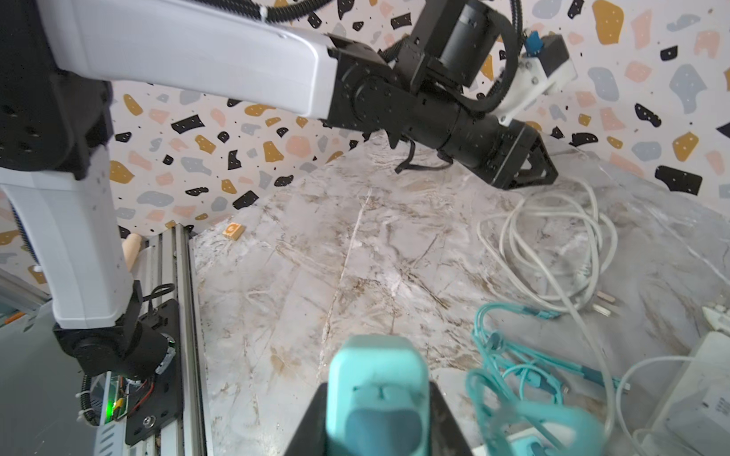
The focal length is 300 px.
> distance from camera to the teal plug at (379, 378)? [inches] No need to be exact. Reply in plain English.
In this image, the depth of the teal plug at (379, 378) is roughly 3in.
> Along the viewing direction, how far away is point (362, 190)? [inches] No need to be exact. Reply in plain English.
Looking through the camera, point (362, 190) is about 24in away.
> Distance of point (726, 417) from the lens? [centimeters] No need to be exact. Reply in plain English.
Along the camera's viewing axis, point (726, 417) is 20cm out.
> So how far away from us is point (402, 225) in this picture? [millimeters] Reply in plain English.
The camera is separated from point (402, 225) by 516mm.
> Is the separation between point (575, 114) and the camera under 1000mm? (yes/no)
Yes
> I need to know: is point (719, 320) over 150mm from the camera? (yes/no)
Yes
